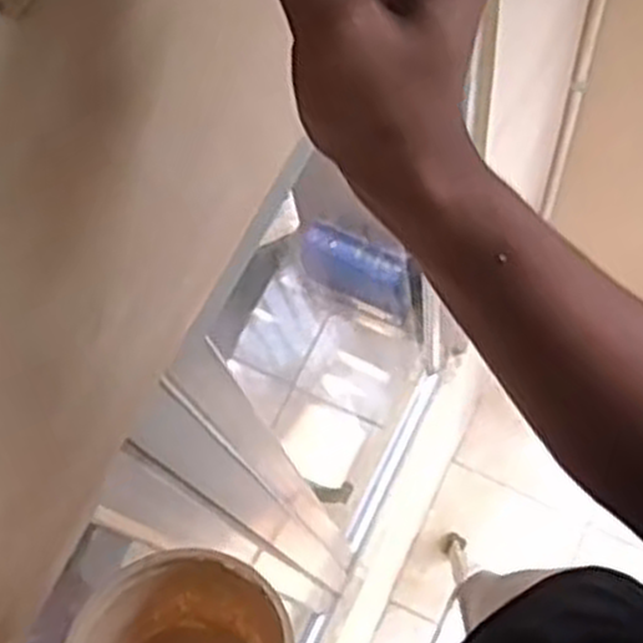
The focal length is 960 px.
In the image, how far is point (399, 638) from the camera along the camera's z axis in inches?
95.80

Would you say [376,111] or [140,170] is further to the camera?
[140,170]

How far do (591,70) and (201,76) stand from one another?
1.345 metres

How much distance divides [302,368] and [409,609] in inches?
32.60

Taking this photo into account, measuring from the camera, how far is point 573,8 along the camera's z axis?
147.9cm

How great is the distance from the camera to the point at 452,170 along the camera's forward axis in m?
0.311

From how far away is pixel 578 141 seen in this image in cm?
171.2

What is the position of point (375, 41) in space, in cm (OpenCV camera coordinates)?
(1.5, -7.7, 26.0)

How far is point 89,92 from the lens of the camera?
0.344 m

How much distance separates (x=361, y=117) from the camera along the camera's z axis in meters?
0.285

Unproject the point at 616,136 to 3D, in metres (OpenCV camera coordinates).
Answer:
(0.523, -0.328, 1.657)

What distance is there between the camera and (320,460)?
8.460 ft

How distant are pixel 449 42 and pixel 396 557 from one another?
92.52 inches

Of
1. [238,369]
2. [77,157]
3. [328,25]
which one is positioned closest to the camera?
[328,25]

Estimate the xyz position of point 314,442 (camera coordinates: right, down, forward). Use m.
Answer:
(-0.016, 0.321, 2.598)

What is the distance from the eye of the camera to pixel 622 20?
58.79 inches

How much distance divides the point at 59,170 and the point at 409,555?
2.294 metres

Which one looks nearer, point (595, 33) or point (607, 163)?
point (595, 33)

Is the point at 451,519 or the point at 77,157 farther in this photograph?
the point at 451,519

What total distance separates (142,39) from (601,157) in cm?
147.7

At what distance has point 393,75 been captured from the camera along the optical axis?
0.271m

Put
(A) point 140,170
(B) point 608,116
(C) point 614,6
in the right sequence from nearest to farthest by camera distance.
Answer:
(A) point 140,170 → (C) point 614,6 → (B) point 608,116

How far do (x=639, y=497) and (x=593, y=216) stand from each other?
1.428m
